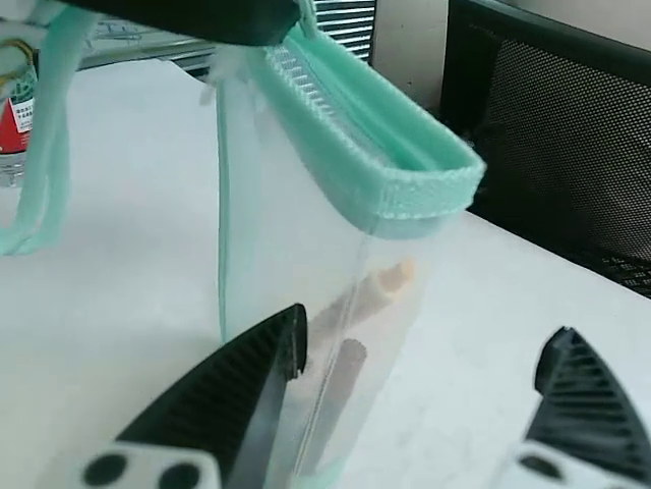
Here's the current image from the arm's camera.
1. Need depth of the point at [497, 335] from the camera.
35.4 cm
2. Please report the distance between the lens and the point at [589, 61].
47.5 cm
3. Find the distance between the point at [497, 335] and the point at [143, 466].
32.2 cm
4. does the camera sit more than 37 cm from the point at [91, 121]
Yes
